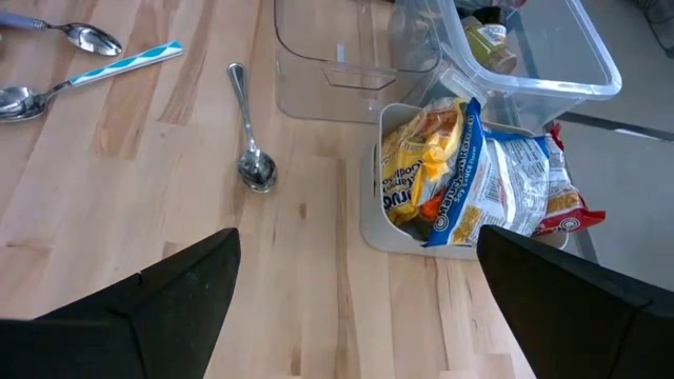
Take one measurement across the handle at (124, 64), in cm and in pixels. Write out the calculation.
Real size ≈ 12.0 cm
Endpoints: (70, 83), (181, 46)
Size in pixels = √((181 − 70)² + (83 − 46)²) = 117 px
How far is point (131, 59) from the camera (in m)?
0.372
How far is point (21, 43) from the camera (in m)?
0.359
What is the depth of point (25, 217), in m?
0.295
